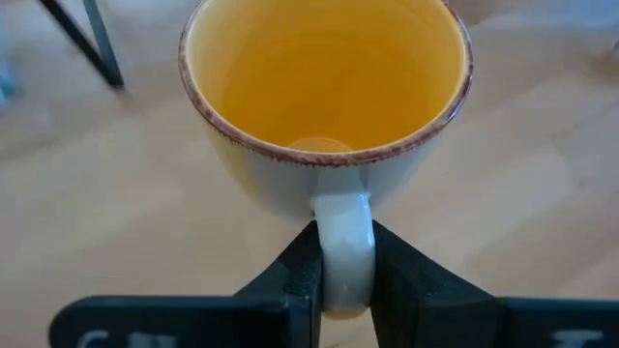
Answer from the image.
How much deeper does the point at column 163, row 101 sit in the image than the point at column 301, row 254 (mm)? 218 mm
For this image, determine the depth of the point at column 360, row 330. I need it in mm. 215 mm
distance from the point at column 166, row 33 to the point at column 163, row 160 (mm)? 157 mm
